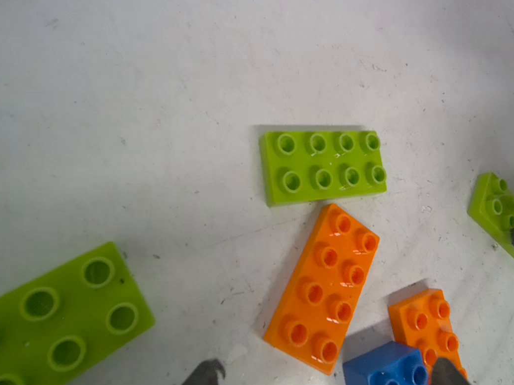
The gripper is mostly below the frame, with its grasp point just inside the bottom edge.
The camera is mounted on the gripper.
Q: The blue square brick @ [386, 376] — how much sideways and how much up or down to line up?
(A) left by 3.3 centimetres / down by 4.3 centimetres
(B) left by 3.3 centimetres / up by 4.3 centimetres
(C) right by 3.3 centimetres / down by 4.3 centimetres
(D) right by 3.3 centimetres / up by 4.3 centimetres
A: C
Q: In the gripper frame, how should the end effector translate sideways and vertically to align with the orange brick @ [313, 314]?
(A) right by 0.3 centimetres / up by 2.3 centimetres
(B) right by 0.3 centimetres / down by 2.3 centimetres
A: B
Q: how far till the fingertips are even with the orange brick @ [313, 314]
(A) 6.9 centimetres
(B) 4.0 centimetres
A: B
